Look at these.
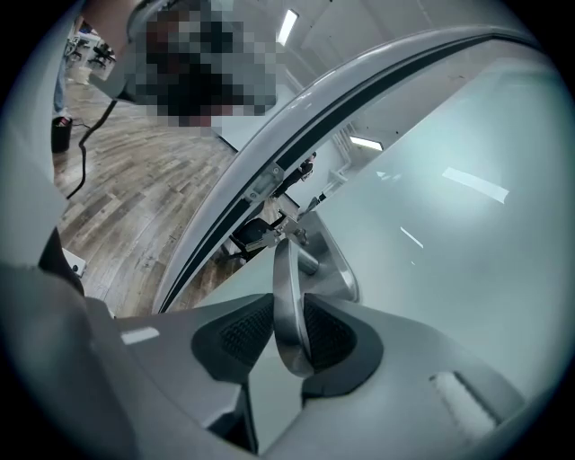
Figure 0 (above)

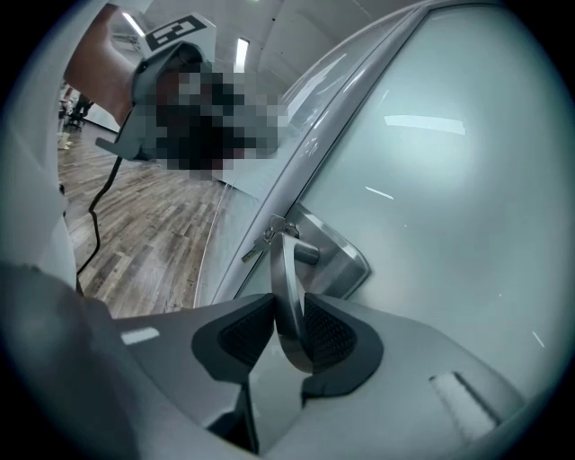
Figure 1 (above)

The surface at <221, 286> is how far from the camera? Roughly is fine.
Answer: 1 foot
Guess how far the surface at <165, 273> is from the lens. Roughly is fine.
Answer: 3 feet
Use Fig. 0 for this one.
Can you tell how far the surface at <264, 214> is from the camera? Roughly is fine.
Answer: 8 feet
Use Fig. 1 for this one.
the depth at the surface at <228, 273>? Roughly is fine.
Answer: 1 foot
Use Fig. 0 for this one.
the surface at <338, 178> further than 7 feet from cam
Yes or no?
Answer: Yes
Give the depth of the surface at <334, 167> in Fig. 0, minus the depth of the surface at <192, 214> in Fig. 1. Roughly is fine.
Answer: 8 feet
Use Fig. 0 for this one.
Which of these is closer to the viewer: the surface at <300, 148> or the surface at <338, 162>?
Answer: The surface at <300, 148>
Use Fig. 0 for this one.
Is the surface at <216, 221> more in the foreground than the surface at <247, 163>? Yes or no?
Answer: No
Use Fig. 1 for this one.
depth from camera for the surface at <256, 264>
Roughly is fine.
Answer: 1 foot
